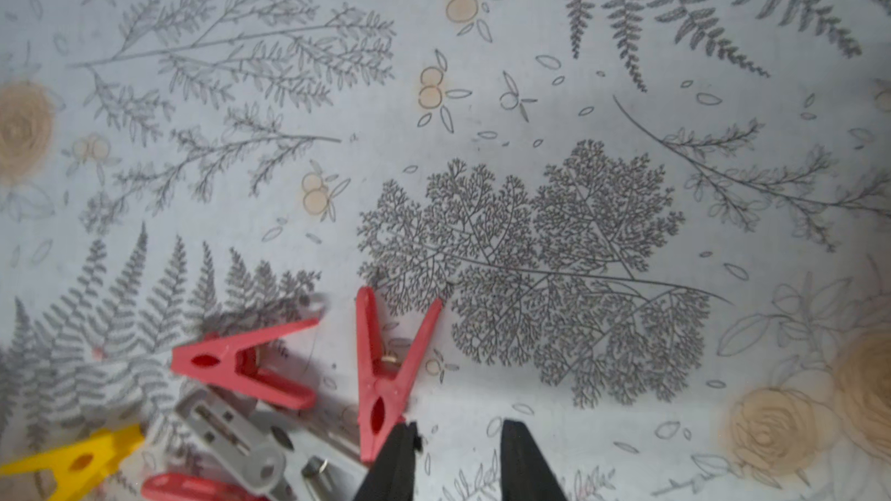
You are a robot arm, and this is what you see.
**Within 0.01 m, is the end effector aimed at the red clothespin seen at (386, 376)? Yes or no?**
No.

**How far ahead, along the approach direction, is the red clothespin seen at (386, 376) from the gripper fingers?**
0.034 m.

